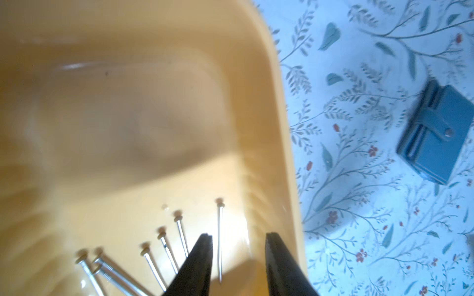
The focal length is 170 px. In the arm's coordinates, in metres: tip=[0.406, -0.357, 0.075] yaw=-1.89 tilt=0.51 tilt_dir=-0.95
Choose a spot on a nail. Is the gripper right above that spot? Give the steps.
Nail: at (145, 253)
Spot straight below the gripper: (217, 204)
Offset right in the image ~ -0.059 m
Offset up in the image ~ -0.030 m
Image right, in the arm's axes = (cos(yaw), sin(yaw)) = (cos(-1.89), sin(-1.89)) = (-0.314, -0.949)
Image up, in the arm's axes = (-sin(yaw), cos(yaw)) = (0.949, -0.314)
Move = offset right * image right + offset up * image up = -0.059 * (-0.314, -0.949) + (-0.030) * (0.949, -0.314) = (-0.010, 0.065) m
Target = tip + move = (0.406, -0.357) + (-0.010, 0.065) = (0.396, -0.292) m
Distance to move = sqrt((-0.010)**2 + 0.065**2) = 0.066 m
Lined up (within 0.02 m)? 0.066 >= 0.02, so no
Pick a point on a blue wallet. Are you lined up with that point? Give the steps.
Blue wallet: at (432, 142)
Spot straight below the gripper: (217, 204)
Offset right in the image ~ 0.265 m
Offset up in the image ~ 0.049 m
Image right, in the arm's axes = (cos(yaw), sin(yaw)) = (cos(-1.89), sin(-1.89)) = (-0.314, -0.949)
Image up, in the arm's axes = (-sin(yaw), cos(yaw)) = (0.949, -0.314)
Move = offset right * image right + offset up * image up = 0.265 * (-0.314, -0.949) + 0.049 * (0.949, -0.314) = (-0.037, -0.267) m
Target = tip + move = (0.406, -0.357) + (-0.037, -0.267) = (0.369, -0.624) m
Distance to move = sqrt((-0.037)**2 + (-0.267)**2) = 0.270 m
Lined up (within 0.02 m)? 0.270 >= 0.02, so no
